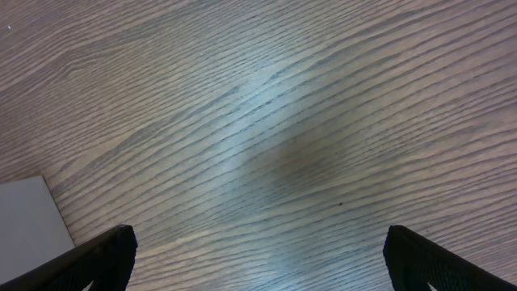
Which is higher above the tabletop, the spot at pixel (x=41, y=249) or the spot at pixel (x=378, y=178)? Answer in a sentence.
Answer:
The spot at pixel (x=41, y=249) is higher.
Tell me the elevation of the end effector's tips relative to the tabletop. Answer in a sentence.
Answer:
The drop is 16.2 cm.
